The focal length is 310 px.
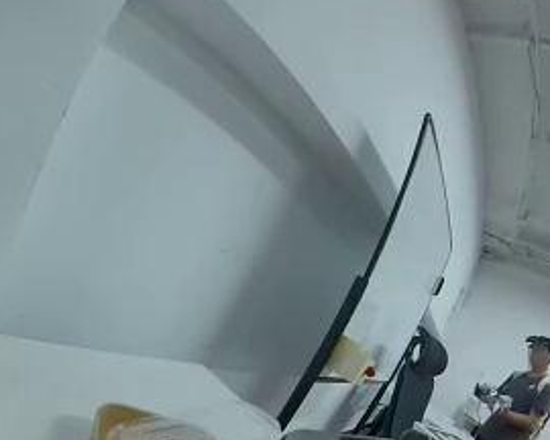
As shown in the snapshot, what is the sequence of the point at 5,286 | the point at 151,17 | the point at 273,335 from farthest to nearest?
the point at 273,335 → the point at 151,17 → the point at 5,286

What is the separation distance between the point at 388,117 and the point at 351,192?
12.21 inches

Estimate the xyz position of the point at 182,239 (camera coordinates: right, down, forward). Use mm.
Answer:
(-234, 45, 774)

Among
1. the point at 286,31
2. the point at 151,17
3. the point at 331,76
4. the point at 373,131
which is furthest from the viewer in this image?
the point at 373,131

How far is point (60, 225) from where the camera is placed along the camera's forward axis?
0.53 m

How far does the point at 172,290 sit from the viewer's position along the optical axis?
0.78m

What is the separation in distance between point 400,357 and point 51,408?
175.4cm

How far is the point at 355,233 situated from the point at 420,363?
62.3 centimetres

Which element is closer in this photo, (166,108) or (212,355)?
(166,108)

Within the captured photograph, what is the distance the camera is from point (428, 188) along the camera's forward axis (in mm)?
1161

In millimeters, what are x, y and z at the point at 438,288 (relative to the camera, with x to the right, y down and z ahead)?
(973, 351, 1824)

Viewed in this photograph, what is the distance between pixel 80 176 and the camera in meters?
0.55

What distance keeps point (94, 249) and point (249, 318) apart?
632 millimetres

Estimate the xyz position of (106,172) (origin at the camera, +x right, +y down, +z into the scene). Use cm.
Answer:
(-34.1, -11.6, 59.0)

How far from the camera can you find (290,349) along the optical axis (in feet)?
4.38

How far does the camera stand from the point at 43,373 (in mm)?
290

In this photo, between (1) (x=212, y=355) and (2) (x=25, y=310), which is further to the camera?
(1) (x=212, y=355)

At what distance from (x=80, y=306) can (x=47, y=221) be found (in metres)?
0.22

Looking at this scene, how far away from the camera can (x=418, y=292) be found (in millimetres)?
1456

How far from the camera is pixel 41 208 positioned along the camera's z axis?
0.49 metres

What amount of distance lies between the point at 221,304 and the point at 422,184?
77.9cm

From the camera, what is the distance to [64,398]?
0.27 metres

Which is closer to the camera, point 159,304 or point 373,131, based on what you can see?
point 159,304
